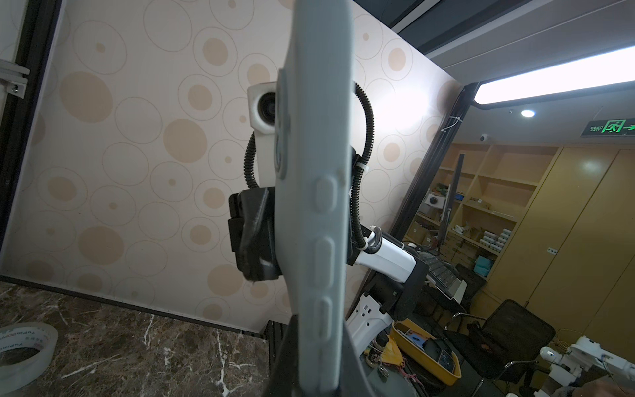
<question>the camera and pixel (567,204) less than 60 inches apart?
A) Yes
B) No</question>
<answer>B) No</answer>
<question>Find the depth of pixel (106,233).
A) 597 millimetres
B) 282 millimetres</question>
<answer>A) 597 millimetres</answer>
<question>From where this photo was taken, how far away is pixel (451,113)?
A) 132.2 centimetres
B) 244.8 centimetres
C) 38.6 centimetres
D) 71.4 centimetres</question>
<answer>D) 71.4 centimetres</answer>
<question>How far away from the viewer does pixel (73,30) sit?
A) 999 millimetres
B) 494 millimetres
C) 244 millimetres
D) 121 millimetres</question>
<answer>B) 494 millimetres</answer>
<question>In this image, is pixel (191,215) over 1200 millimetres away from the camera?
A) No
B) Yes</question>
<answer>A) No</answer>
